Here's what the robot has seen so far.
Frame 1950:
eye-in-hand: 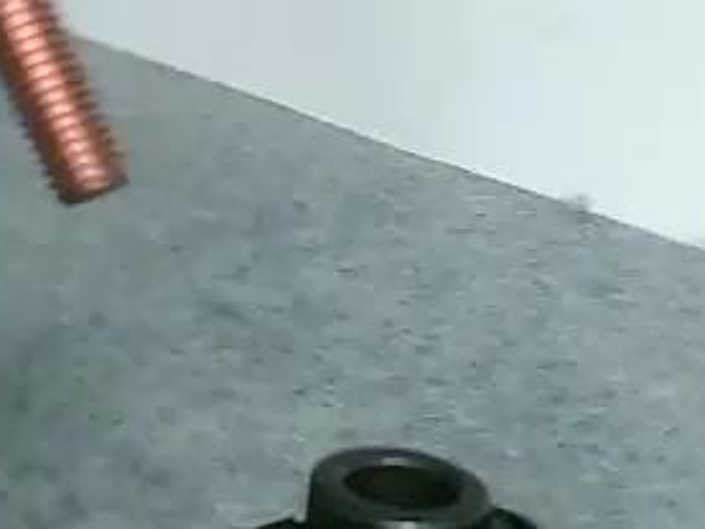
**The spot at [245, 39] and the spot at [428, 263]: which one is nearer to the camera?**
The spot at [428, 263]

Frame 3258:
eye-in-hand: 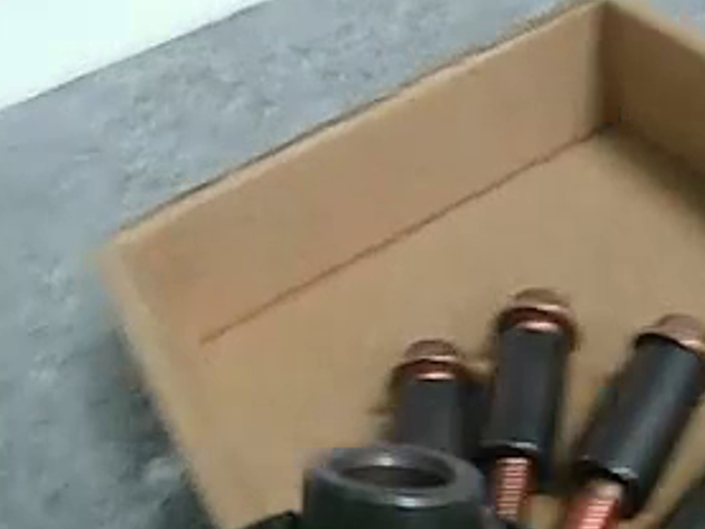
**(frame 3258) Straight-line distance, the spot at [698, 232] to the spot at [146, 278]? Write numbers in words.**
Fourteen centimetres

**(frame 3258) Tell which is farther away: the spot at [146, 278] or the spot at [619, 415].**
The spot at [146, 278]

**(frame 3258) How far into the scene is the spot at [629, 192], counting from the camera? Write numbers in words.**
Thirty centimetres

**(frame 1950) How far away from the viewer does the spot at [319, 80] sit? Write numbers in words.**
Fifty-nine centimetres

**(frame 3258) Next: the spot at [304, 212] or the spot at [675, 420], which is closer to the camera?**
The spot at [675, 420]

